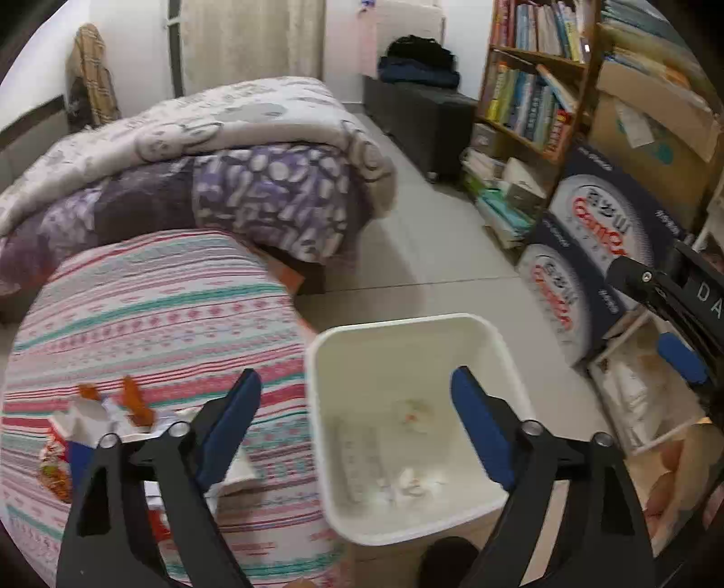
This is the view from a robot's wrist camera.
Question: Depth estimate for the striped bedspread @ (159, 299), please.
Answer: approx. 0.302 metres

Question: Now find how far the striped bedspread @ (159, 299) is from pixel (186, 349).
Answer: approx. 0.099 metres

Question: How far from the camera would you say the white bin @ (407, 335) is?
Answer: approx. 0.320 metres

